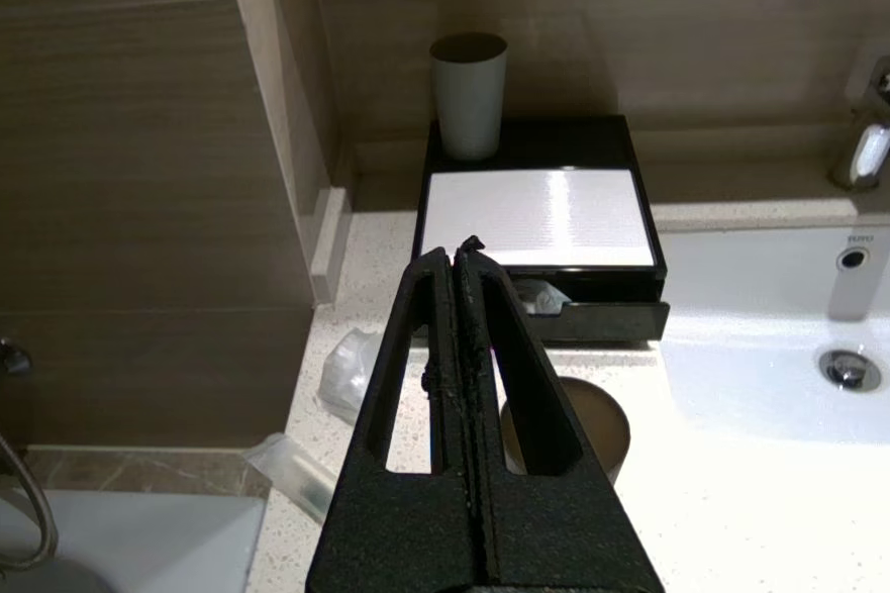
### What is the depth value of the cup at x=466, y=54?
~64.9 cm

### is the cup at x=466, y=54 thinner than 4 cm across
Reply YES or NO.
NO

